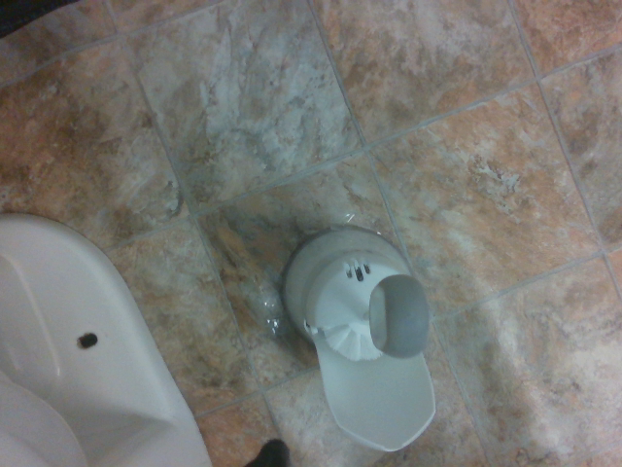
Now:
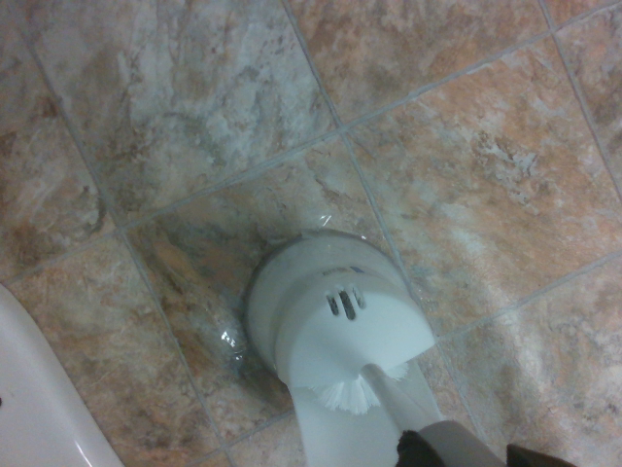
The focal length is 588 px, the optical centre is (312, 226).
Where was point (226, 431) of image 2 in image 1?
[264, 378]
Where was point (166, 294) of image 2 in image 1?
[224, 267]
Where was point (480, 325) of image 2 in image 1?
[468, 309]
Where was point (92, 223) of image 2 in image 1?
[173, 209]
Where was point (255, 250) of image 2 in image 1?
[293, 237]
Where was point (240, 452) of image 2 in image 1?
[273, 395]
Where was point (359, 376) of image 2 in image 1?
[362, 319]
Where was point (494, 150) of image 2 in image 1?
[486, 170]
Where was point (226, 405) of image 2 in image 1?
[265, 357]
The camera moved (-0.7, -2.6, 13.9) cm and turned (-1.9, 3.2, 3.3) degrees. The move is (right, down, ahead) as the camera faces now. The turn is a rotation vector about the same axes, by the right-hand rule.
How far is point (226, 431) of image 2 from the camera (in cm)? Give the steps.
In image 1: (264, 378)
Lens distortion: small
With the camera's turn undone = (264, 378) rotated by (1.9, -3.2, -3.3) degrees = (240, 362)
Shift in y = 362 - 431 = -69 px
Pixels from centre = 362 - 226 = 136 px
Depth = (focal length * move down - pixels from centre * move ahead) / shift = (588 * (-2.6) - 136 * 13.9) / (-69) = (-1528.8 - 1890.4) / (-69) = -3419.2 / (-69) = 49.6 cm
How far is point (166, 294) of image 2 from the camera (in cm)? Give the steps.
In image 1: (224, 267)
Lens distortion: small
With the camera's turn undone = (224, 267) rotated by (1.9, -3.2, -3.3) degrees = (192, 254)
Shift in y = 254 - 294 = -40 px
Pixels from centre = 254 - 226 = 28 px
Depth = (focal length * move down - pixels from centre * move ahead) / shift = (588 * (-2.6) - 28 * 13.9) / (-40) = (-1528.8 - 389.2) / (-40) = -1918 / (-40) = 48.0 cm
